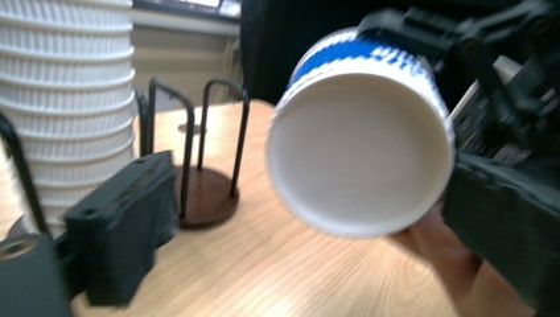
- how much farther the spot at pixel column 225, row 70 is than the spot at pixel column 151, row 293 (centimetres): 171.5
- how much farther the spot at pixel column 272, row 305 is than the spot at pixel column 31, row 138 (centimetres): 6.0
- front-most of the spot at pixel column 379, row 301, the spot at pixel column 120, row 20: spot at pixel column 120, row 20
